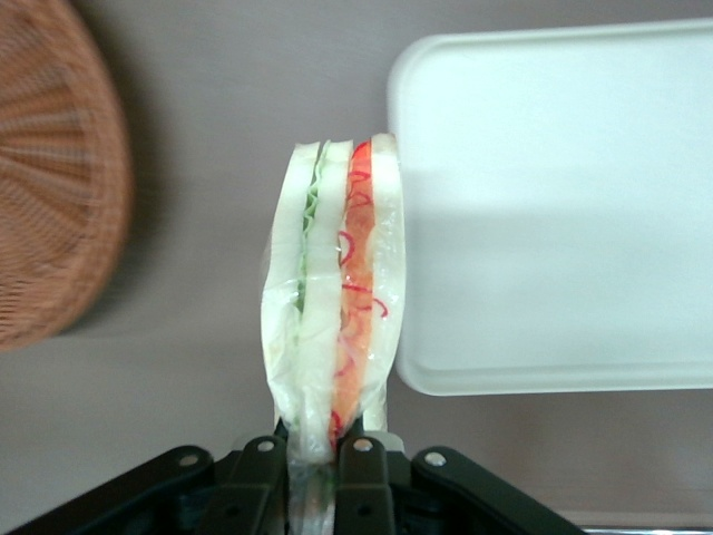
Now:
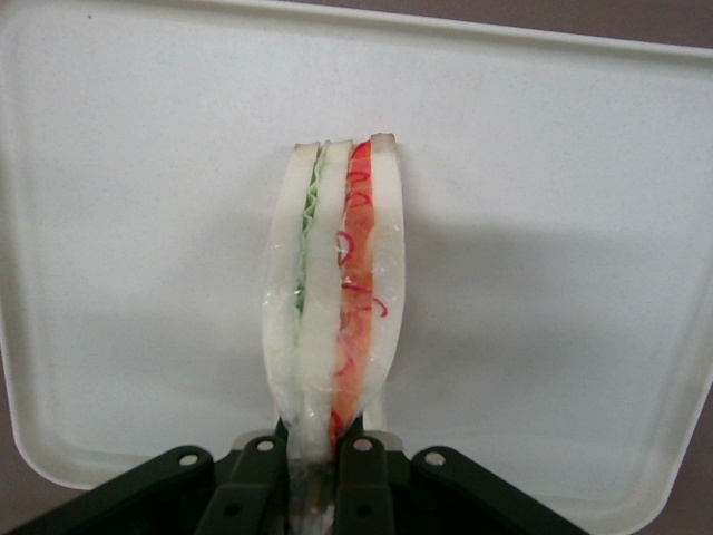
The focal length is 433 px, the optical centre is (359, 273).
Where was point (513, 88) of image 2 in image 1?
out of view
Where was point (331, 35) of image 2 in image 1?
[640, 42]
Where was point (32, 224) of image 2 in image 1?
[415, 207]
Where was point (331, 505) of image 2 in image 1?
moved
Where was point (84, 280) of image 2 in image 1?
[448, 242]
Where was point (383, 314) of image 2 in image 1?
moved
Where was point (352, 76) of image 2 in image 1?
[653, 68]
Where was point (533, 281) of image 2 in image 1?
out of view
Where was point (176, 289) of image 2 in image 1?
[515, 239]
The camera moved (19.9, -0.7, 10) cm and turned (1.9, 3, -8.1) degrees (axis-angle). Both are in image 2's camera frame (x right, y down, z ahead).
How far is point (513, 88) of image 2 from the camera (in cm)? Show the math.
In image 1: out of view, so can't triangulate
Depth ≈ 19.8 cm
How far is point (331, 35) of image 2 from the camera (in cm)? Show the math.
In image 1: (640, 42)
Lens distortion: small
Without the rotation = (640, 42) rotated by (-1.9, -3, 8.1) degrees = (632, 105)
Shift in x = 632 - 331 = 301 px
Pixels from centre = 632 - 359 = 273 px
Depth = (focal length × move right - pixels from centre × move ahead) / shift = (433 × 19.9 - 273 × 10) / 301 = (8616.7 - 2730) / 301 = 5886.7 / 301 = 19.6 cm
